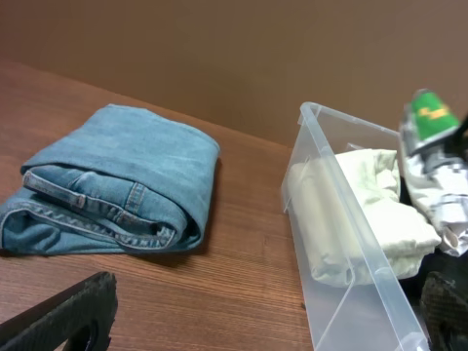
Q: How much farther forward along the approach axis is the denim at 111,198 than the fingertips? Give it in centimeters. Tell me briefly.
A: Looks like 17 centimetres.
Q: How far is it, along the gripper's heading, from the fingertips to the container at 363,318? Give it in centimeters. Answer in a sentence.
A: That'd be 8 centimetres.
Q: To get the tool pointing straight at the container at 363,318, which way do I go and by how much? Give it in centimeters. Answer in a sentence.
A: I'd say 6 centimetres right and 11 centimetres down.
Q: left or right for the denim at 111,198
Tell me briefly.
A: Hmm, left.
